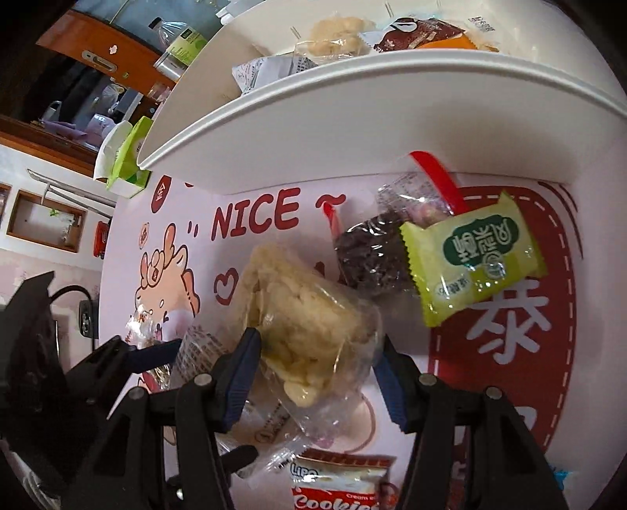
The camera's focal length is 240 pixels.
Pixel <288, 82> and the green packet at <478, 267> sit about 11cm from each other.
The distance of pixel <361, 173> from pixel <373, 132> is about 4cm.
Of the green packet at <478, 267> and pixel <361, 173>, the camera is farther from pixel <361, 173>.
